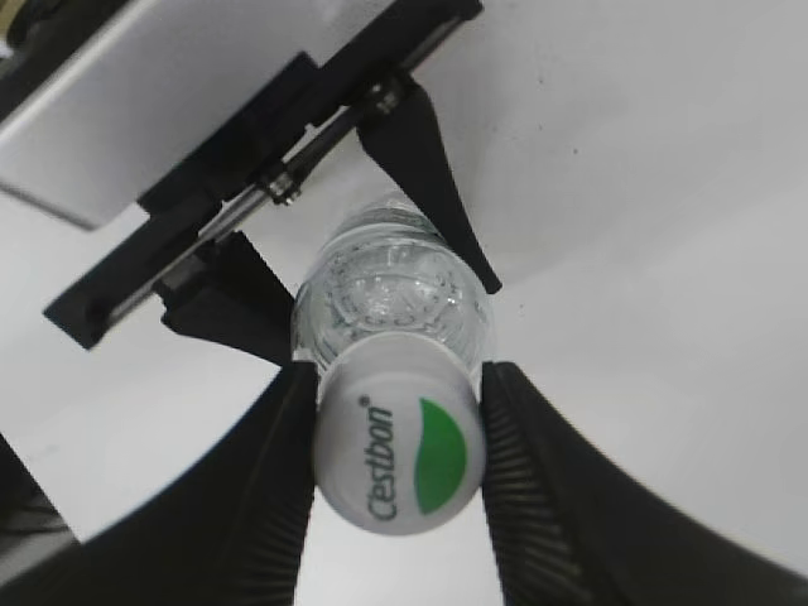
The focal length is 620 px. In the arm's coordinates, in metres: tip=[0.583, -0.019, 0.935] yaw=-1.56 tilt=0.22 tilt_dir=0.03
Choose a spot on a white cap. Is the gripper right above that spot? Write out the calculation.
White cap: at (399, 433)
Going straight down, the gripper lands at: (401, 410)
Offset right in the picture ≈ -0.001 m
Offset up in the picture ≈ 0.004 m
Picture right, in the arm's axes = (cos(yaw), sin(yaw)) = (cos(-1.56), sin(-1.56)) = (0.011, -1.000)
Picture up, in the arm's axes = (-sin(yaw), cos(yaw)) = (1.000, 0.011)
Move = offset right · picture right + offset up · picture up = -0.001 · (0.011, -1.000) + 0.004 · (1.000, 0.011) = (0.004, 0.001) m
New position = tip + move = (0.583, -0.019) + (0.004, 0.001) = (0.587, -0.018) m
Distance to move = √(0.004² + 0.001²) = 0.004 m
Lined up (within 0.02 m)? 0.004 < 0.02, so yes
